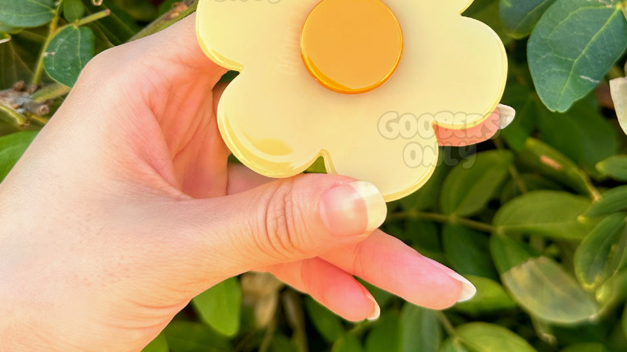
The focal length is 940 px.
<question>Estimate the camera's range to the spot at pixel column 317, row 197.
A. 11.8 cm B. 23.7 cm</question>
<answer>B</answer>
<question>What depth does the camera see the yellow flower hair clip at?
A. 24.2 cm B. 11.1 cm C. 5.0 cm D. 53.0 cm</question>
<answer>A</answer>
<question>How far off is the spot at pixel column 263, row 71 from whoever took this picture?
A. 24.4 cm B. 8.2 cm C. 11.8 cm D. 17.0 cm</question>
<answer>A</answer>
<question>Depth to the spot at pixel column 266, row 81, please.
A. 15.8 cm B. 10.3 cm C. 24.4 cm</question>
<answer>C</answer>
<question>Please tell me the depth of the spot at pixel column 387, row 65 as seen from the camera.
A. 17.2 cm B. 12.2 cm C. 8.7 cm D. 24.3 cm</question>
<answer>D</answer>
